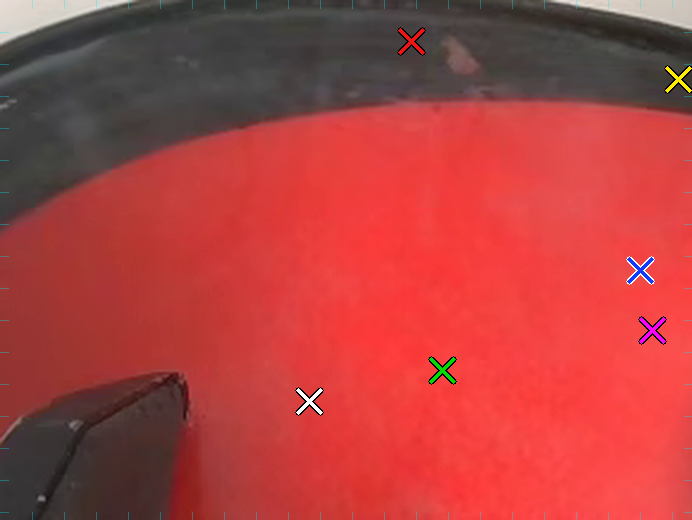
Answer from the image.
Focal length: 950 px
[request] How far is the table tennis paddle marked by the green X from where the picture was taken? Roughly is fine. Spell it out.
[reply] four inches
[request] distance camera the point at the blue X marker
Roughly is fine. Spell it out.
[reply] four inches
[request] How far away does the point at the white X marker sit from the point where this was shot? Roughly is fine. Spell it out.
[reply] four inches
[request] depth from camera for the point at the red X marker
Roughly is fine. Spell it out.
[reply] five inches
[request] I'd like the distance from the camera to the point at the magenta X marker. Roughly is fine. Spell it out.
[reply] four inches
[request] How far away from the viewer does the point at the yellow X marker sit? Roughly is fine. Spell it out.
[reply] five inches
